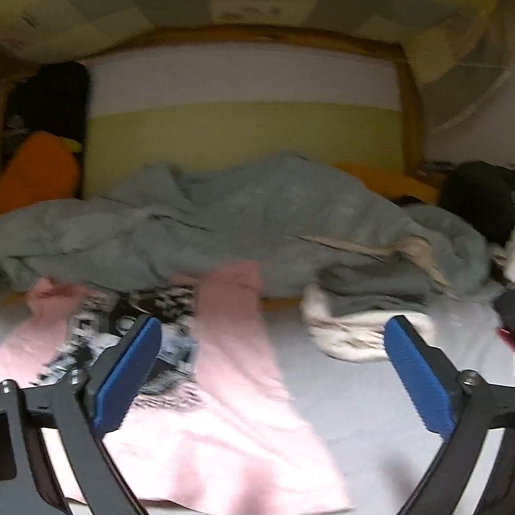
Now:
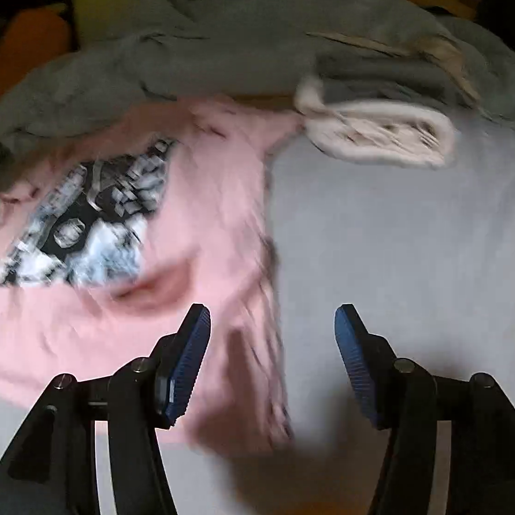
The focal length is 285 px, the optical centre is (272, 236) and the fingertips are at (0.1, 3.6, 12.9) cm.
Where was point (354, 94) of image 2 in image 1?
[355, 308]
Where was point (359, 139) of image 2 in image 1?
[359, 344]
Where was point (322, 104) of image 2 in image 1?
[328, 317]
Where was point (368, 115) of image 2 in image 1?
[366, 324]
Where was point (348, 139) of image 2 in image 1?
[350, 345]
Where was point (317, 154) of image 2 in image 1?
[326, 358]
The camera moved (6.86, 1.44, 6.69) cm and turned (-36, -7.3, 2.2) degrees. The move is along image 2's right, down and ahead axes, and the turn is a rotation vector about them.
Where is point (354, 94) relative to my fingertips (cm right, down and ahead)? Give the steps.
Match in image 1: (355, 308)
Lens distortion: too large to triangulate
Estimated depth ≈ 26.1 cm
Right of the camera ≈ 8.6 cm
Down from the camera ≈ -14.8 cm
Offset = (right, down, depth) - fingertips = (8.6, -14.8, 26.1) - (0.1, 3.6, 12.9) = (8.5, -18.4, 13.2) cm
Between the fingers? no
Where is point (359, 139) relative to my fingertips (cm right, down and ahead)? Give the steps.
Match in image 1: (359, 344)
Lens distortion: large, but it has little effect on this depth
With the camera's turn undone = (359, 344) rotated by (36, 7.3, -2.2) degrees = (399, 154)
Parallax in x = 399 - 359 = 40 px
Pixels from centre = 399 - 272 = 127 px
Depth = (focal length * move right - pixels from centre * move ahead) / parallax = (285 * 6.86 - 127 * 6.69) / 40 = (1955.1 - 849.63) / 40 = 1105.47 / 40 = 27.6 cm
Right of the camera ≈ 9.0 cm
Down from the camera ≈ -10.1 cm
Offset = (right, down, depth) - fingertips = (9.0, -10.1, 27.6) - (0.1, 3.6, 12.9) = (8.9, -13.7, 14.7) cm
Between the fingers? no
